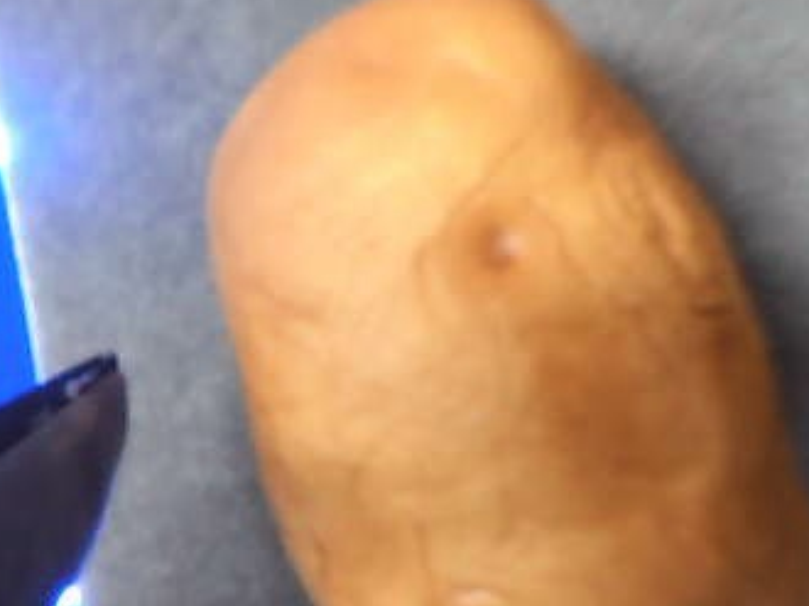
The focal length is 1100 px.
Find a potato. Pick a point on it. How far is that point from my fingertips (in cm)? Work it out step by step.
Where the fingertips would meet: pixel (528, 386), depth ≈ 13.4 cm
Potato: pixel (523, 445), depth ≈ 10.5 cm
Ahead = object depth − fingertip depth = 10.5 − 13.4 = -2.9 cm
Right of the fingertips ≈ 0.0 cm
Down from the fingertips ≈ 0.0 cm
Total distance = √(ahead² + right² + down²) = √((-2.9)² + 0.0² + 0.0²) = 2.9 cm
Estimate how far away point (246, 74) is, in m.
0.160
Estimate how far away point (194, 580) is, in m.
0.155
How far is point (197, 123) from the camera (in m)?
0.159
